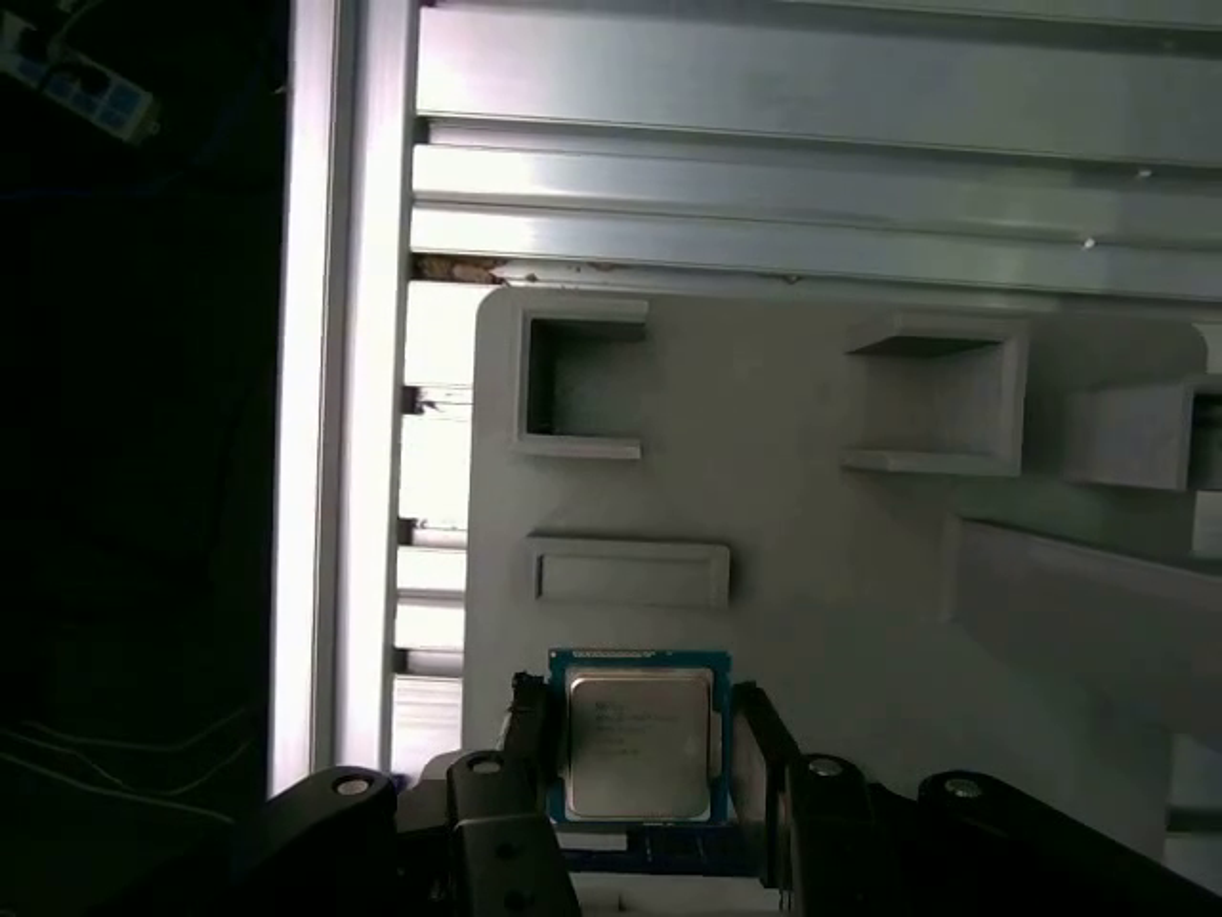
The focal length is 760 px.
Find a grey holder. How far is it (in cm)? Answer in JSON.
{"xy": [944, 373], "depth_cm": 21.3}
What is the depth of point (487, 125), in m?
0.224
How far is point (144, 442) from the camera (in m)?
1.055
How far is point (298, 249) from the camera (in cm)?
22.3
